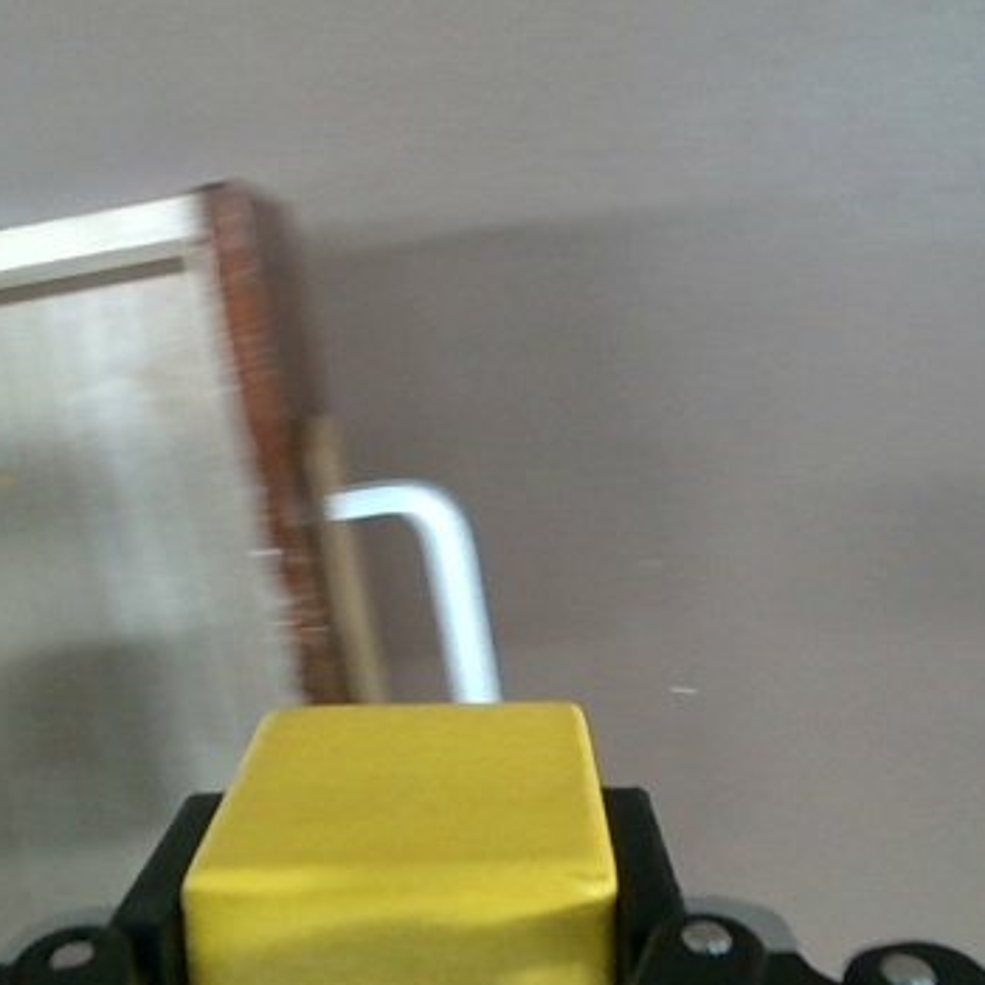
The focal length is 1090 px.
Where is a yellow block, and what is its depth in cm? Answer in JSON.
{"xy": [395, 907], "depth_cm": 12.1}
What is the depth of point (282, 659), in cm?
27.3
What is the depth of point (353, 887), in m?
0.122
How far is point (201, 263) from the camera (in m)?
0.266
